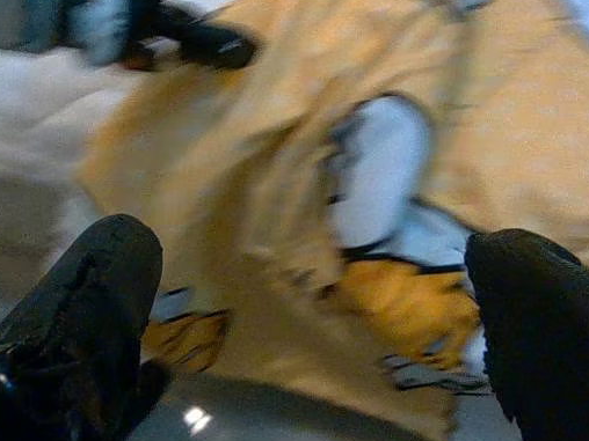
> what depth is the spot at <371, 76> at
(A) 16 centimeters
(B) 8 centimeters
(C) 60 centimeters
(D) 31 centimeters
D
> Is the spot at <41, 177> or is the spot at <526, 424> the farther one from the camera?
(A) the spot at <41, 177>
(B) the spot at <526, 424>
A
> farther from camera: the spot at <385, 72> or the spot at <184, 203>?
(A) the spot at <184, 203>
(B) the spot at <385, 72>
A
